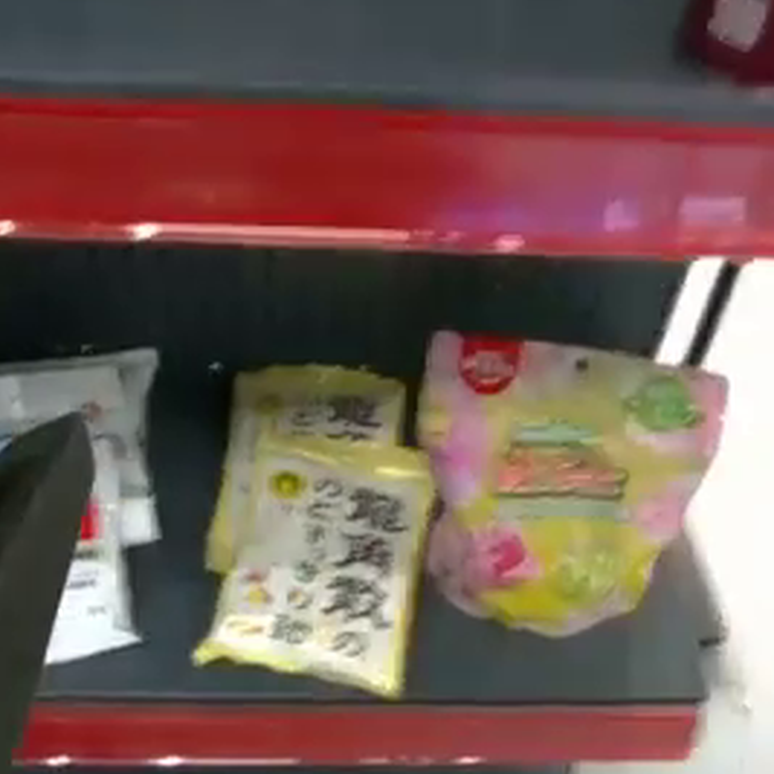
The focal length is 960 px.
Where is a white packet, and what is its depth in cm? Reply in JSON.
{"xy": [123, 424], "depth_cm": 69.8}
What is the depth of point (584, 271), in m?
0.72
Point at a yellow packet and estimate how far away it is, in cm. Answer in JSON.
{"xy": [314, 610], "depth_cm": 64.1}
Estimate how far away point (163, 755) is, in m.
0.63
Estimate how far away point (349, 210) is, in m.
0.29
